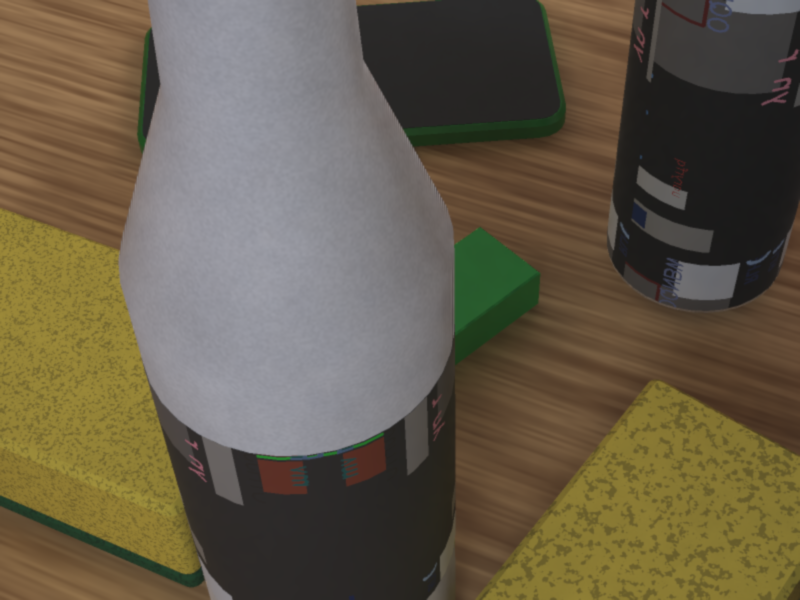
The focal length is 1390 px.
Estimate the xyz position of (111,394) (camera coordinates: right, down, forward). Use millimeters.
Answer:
(-73, 24, 353)

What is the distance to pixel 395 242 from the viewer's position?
0.228 meters

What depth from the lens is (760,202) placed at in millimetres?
374

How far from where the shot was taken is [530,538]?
32.7 centimetres

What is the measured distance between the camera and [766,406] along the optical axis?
1.281 ft

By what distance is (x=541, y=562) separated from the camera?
323 millimetres

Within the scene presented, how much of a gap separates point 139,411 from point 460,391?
0.313ft

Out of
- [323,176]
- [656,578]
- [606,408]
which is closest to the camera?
[323,176]

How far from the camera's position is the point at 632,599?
31.6 centimetres

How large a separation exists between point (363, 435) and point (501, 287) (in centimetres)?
16.1

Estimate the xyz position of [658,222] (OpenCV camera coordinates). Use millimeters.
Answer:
(72, -22, 387)

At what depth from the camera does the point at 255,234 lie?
0.216 m

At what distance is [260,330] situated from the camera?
225 mm

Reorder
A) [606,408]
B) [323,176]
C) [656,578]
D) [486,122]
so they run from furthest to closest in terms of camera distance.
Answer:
[486,122] → [606,408] → [656,578] → [323,176]

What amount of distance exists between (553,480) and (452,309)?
134mm

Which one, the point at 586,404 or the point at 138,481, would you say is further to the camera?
the point at 586,404

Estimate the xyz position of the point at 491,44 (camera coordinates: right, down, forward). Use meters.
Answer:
(0.032, -0.088, 0.481)

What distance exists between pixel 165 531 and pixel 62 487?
0.030 meters

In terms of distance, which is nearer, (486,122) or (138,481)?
(138,481)

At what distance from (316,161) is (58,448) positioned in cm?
16.0

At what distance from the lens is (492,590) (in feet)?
1.046

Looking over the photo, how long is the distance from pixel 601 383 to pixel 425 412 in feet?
0.489

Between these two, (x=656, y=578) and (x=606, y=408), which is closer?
(x=656, y=578)
